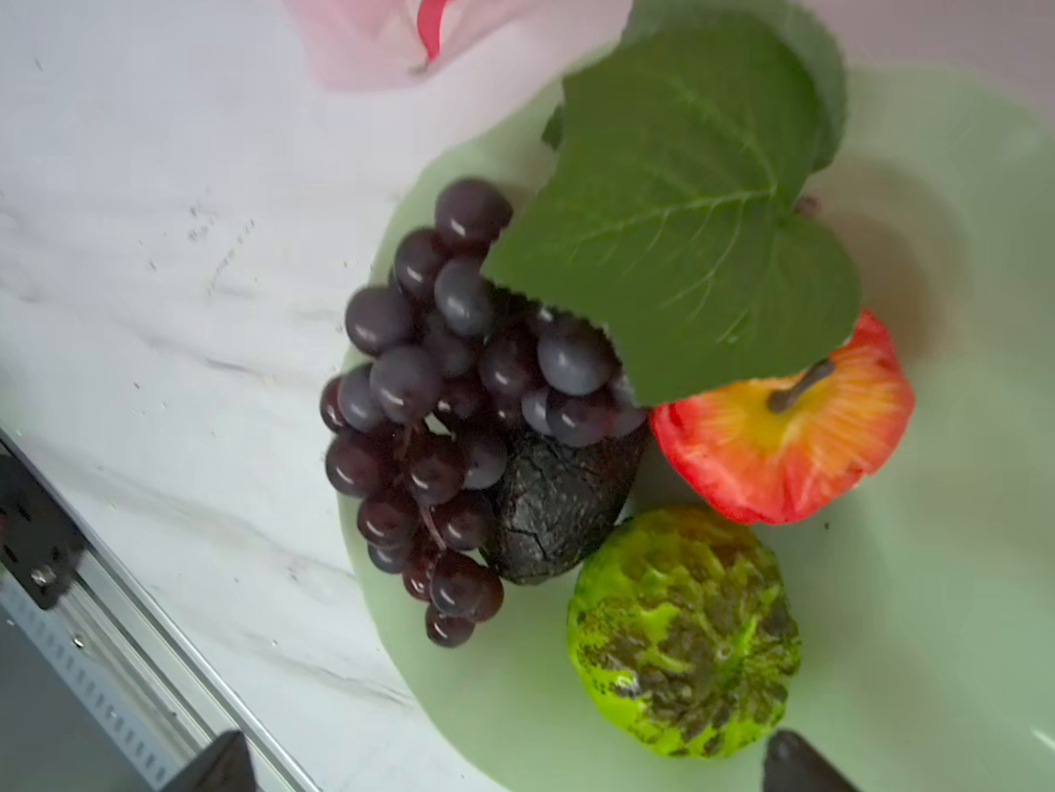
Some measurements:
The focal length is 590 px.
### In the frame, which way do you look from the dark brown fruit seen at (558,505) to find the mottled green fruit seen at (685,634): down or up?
down

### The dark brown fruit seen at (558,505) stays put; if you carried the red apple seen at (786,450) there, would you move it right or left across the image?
left

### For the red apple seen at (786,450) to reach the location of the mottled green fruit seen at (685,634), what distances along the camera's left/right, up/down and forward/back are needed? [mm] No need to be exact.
left 19 millimeters, then down 49 millimeters, then forward 20 millimeters

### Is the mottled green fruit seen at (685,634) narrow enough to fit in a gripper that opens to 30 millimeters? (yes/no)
no

